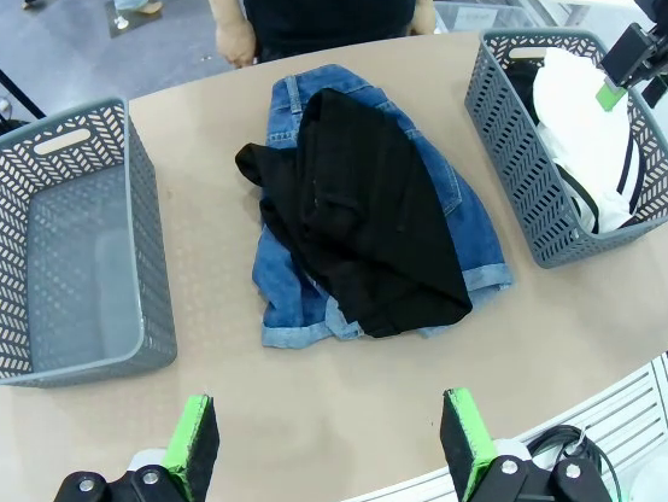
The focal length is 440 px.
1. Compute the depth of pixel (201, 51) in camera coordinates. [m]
The depth is 1.775 metres.
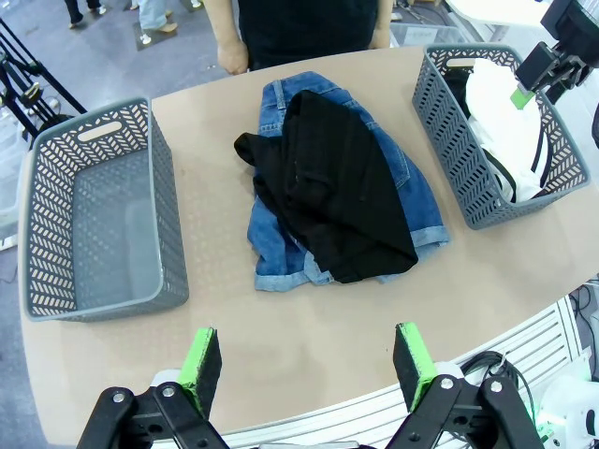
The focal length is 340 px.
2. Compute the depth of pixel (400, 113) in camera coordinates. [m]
The depth is 0.577 metres.
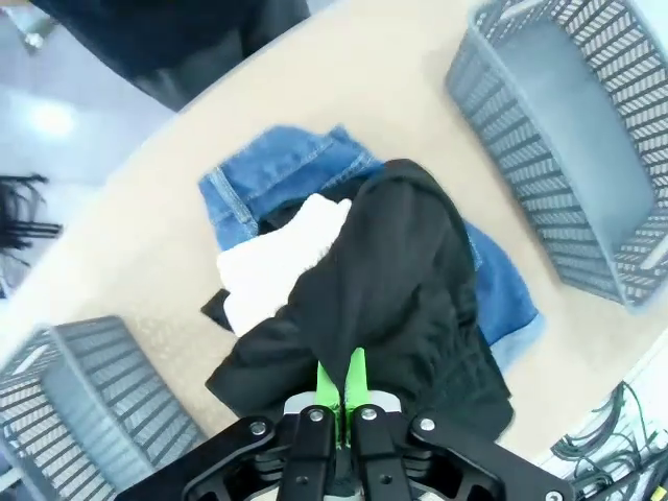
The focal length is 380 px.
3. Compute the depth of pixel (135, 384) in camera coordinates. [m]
The depth is 0.337 metres.
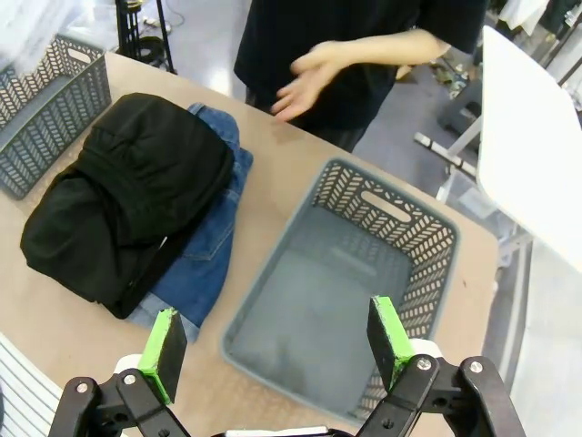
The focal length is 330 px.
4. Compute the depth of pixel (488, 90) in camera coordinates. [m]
The depth is 0.883 metres.
